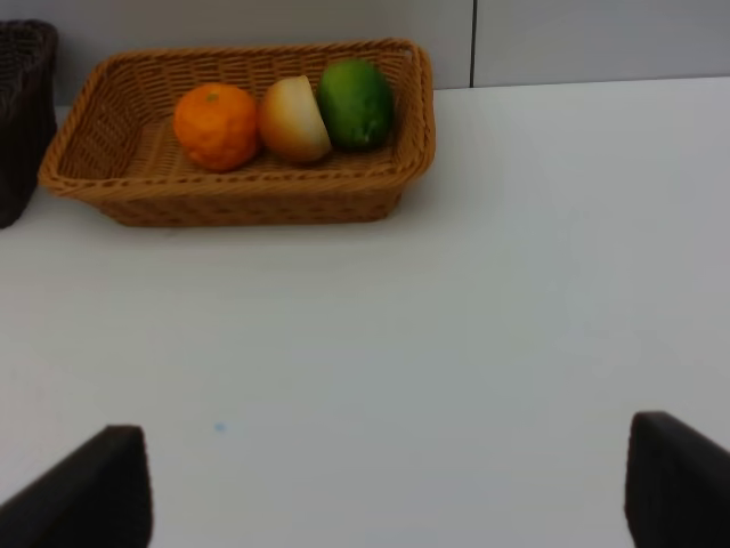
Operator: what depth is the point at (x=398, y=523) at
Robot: 35.4 centimetres
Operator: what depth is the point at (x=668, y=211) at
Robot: 49.6 centimetres
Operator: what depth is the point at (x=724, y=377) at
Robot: 39.9 centimetres
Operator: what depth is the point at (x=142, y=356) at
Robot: 44.3 centimetres
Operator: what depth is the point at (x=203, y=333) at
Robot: 45.2 centimetres
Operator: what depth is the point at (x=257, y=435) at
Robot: 39.6 centimetres
